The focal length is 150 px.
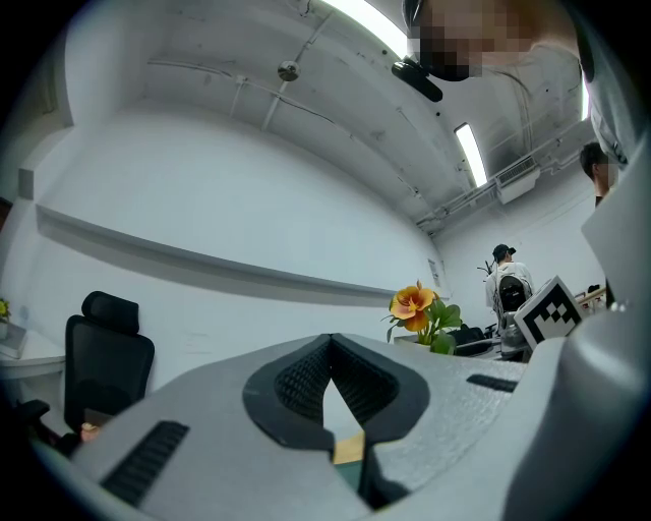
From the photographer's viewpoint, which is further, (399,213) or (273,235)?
(399,213)

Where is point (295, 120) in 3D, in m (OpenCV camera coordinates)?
(-0.371, -1.598, 1.417)

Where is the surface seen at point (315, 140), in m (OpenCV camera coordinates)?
(-0.145, -1.473, 1.661)

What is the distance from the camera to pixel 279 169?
1322 millimetres

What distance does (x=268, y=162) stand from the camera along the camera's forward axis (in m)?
1.276

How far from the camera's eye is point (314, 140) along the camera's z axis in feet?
5.449

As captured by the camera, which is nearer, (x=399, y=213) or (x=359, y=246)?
(x=359, y=246)

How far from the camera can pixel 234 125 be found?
3.978 feet

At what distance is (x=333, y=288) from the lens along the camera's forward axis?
1.337 metres

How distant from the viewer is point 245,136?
124.5 centimetres

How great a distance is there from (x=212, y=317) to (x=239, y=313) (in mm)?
168

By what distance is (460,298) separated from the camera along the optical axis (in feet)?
9.018

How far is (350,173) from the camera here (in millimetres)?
2114

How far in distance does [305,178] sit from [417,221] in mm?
2736

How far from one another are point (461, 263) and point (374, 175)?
111.02 inches

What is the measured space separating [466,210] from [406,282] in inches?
116.91

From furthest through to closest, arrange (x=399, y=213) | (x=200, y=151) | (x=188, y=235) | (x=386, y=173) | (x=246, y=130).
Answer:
(x=399, y=213) → (x=386, y=173) → (x=246, y=130) → (x=200, y=151) → (x=188, y=235)
